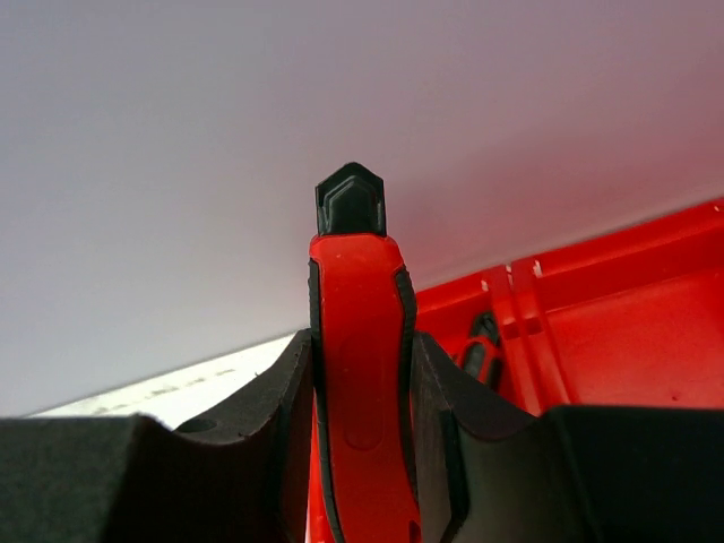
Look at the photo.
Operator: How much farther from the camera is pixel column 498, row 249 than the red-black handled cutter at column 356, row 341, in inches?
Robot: About 5.0 in.
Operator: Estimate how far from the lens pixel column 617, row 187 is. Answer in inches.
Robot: About 8.7 in.
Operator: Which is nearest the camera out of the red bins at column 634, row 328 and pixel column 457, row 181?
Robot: Pixel column 457, row 181.
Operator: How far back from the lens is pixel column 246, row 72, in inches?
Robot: About 6.0 in.
